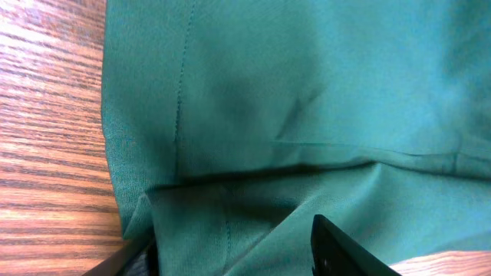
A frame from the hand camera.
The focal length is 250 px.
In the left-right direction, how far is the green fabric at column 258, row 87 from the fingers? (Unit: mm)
right by 6 mm
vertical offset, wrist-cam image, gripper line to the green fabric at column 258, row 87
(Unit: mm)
up by 47 mm
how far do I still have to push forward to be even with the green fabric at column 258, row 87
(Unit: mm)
25 mm
